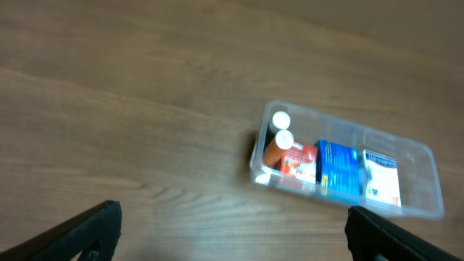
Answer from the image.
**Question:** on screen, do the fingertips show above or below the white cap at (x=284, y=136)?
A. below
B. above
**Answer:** A

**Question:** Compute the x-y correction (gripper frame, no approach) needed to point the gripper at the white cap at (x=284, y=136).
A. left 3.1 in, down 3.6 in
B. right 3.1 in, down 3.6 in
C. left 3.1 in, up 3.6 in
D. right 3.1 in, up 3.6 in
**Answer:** B

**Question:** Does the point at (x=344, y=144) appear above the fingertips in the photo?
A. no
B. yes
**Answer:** B

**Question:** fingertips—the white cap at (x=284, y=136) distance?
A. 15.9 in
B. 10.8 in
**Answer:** B

